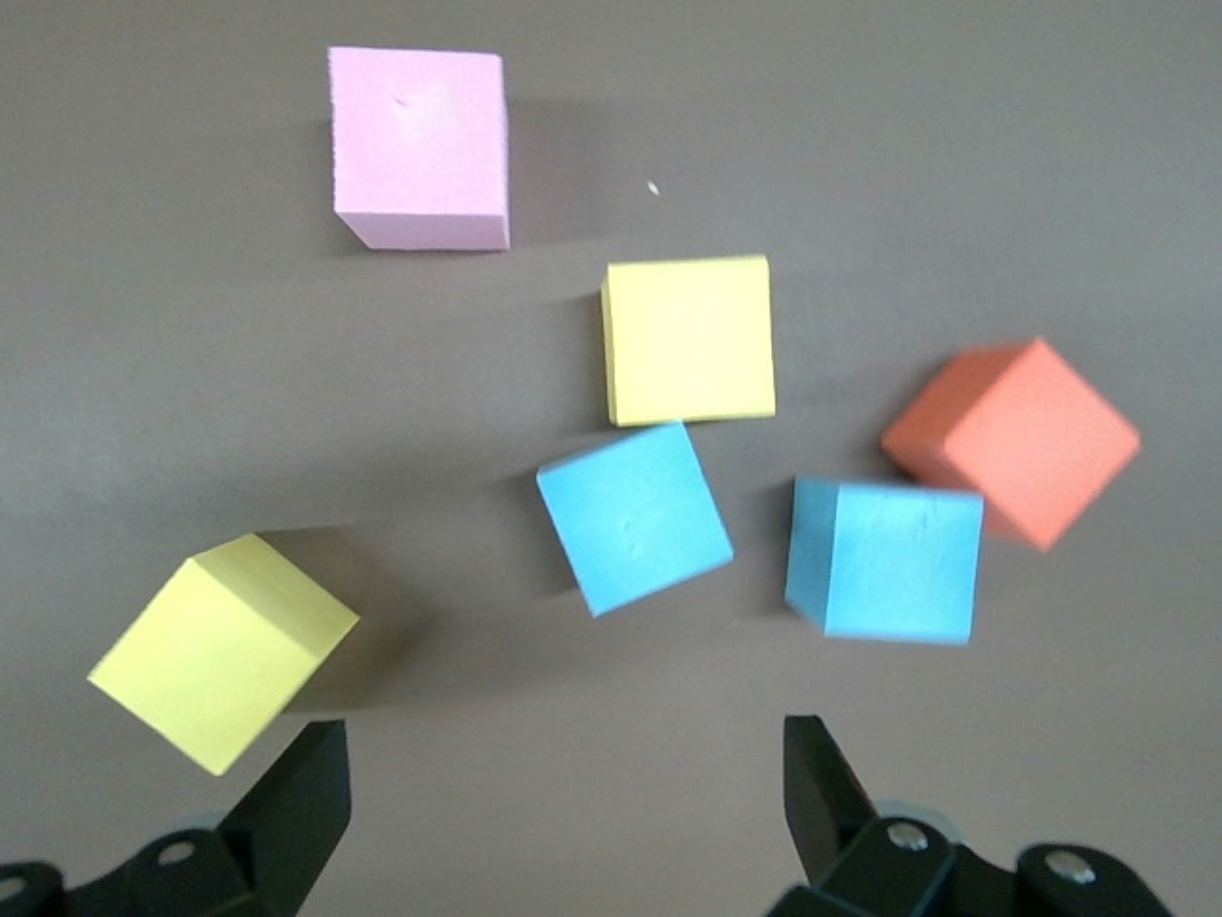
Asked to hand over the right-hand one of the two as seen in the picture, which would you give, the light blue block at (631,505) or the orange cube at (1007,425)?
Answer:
the orange cube
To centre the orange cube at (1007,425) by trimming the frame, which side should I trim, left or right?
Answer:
left
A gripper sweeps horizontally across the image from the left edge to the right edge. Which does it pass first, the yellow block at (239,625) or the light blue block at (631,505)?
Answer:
the yellow block
